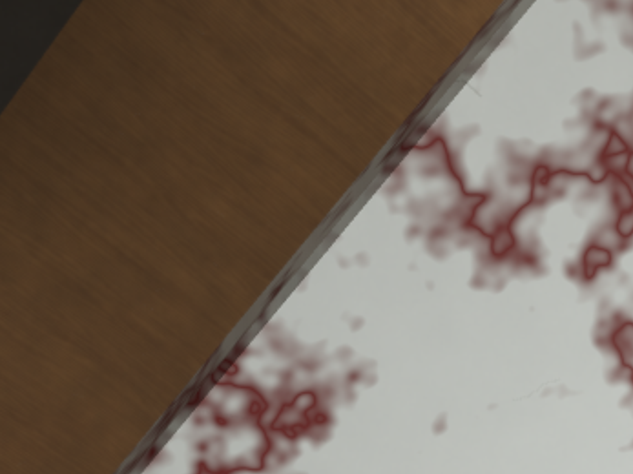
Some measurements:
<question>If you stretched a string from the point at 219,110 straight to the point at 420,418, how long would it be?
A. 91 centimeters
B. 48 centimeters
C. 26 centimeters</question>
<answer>A</answer>
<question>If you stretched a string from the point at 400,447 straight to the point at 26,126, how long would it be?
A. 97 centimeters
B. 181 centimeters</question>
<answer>A</answer>
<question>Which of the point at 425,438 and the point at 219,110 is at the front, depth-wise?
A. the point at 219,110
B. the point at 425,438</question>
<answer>B</answer>
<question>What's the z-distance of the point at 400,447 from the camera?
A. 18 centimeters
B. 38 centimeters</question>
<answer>A</answer>
